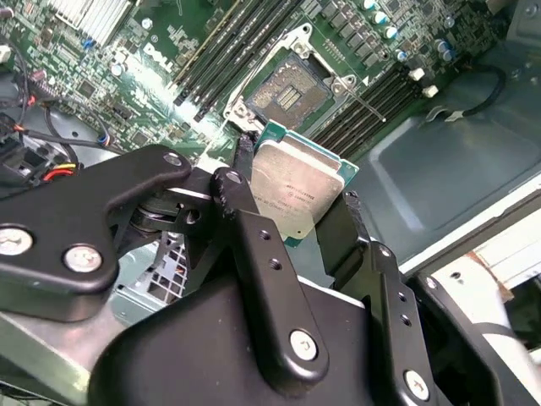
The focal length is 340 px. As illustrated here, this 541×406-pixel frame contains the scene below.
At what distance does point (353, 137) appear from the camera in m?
0.307

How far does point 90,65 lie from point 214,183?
0.234 meters

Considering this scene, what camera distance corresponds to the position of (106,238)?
0.221 feet

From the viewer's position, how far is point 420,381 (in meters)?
0.069

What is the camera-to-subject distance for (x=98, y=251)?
0.064 metres

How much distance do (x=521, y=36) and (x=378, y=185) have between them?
0.133 metres

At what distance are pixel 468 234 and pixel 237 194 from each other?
14.5cm

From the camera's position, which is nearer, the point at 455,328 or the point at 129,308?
the point at 455,328

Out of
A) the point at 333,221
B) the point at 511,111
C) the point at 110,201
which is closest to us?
the point at 110,201

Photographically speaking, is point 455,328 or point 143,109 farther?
point 143,109

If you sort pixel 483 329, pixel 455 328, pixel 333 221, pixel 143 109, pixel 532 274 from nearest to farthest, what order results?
pixel 455 328, pixel 333 221, pixel 143 109, pixel 483 329, pixel 532 274

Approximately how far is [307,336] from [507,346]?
0.365m

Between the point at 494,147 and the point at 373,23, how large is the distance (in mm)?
131

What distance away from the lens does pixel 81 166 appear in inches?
11.49

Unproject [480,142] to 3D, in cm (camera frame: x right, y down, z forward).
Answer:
(14.4, -4.0, 22.6)

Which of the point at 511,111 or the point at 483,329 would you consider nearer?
the point at 511,111

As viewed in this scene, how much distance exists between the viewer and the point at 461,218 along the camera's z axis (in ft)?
0.634

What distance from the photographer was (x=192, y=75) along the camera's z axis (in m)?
0.276

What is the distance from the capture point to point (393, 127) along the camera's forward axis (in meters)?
0.306

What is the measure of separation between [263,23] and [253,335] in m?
0.251

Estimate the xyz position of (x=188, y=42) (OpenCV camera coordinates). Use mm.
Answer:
(-65, -127, 266)

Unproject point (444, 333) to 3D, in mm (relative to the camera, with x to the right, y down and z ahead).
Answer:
(53, 40, 100)

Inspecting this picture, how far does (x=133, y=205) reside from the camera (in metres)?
0.089
